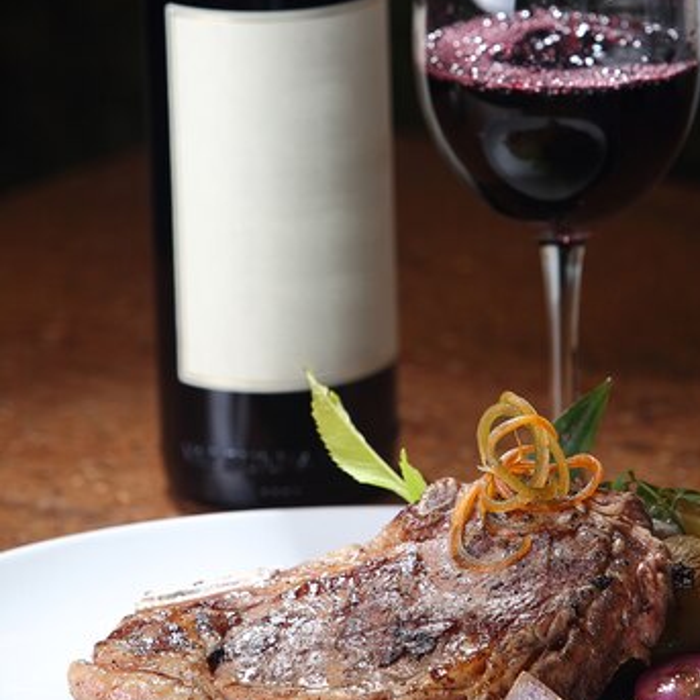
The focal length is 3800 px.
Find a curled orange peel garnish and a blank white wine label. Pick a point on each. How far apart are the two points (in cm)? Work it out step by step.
Curled orange peel garnish: at (519, 480), depth ≈ 100.5 cm
Blank white wine label: at (280, 192), depth ≈ 118.7 cm
Gap in the image plane ≈ 10.6 cm
Depth gap = 118.7 - 100.5 = 18.2 cm
Straight-line distance = √(gap in the image plane² + depth gap²) = √(10.6² + 18.2²) = 21.1 cm
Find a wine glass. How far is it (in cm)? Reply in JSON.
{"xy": [558, 35], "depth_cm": 112.6}
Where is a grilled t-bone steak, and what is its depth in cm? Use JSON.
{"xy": [384, 643], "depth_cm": 97.9}
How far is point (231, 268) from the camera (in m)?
1.193
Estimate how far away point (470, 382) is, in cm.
136.2
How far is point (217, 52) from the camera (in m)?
1.175
